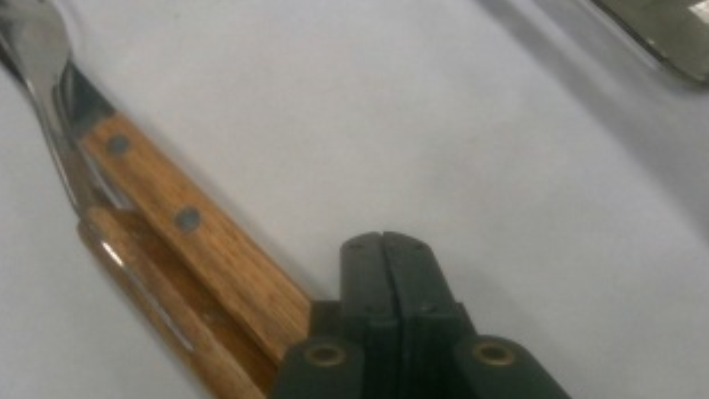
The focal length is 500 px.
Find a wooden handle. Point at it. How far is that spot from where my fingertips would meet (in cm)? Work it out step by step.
Where the fingertips would meet: pixel (376, 267), depth ≈ 11.2 cm
Wooden handle: pixel (237, 271), depth ≈ 11.1 cm
Ahead = object depth − fingertip depth = 11.1 − 11.2 = -0.1 cm
Right of the fingertips ≈ -3.1 cm
Down from the fingertips ≈ 0.1 cm
Straight-line distance = √(ahead² + right² + down²) = √((-0.1)² + (-3.1)² + 0.1²) = 3.1 cm
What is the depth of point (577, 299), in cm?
11.9
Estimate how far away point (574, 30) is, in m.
0.14
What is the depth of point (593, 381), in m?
0.11
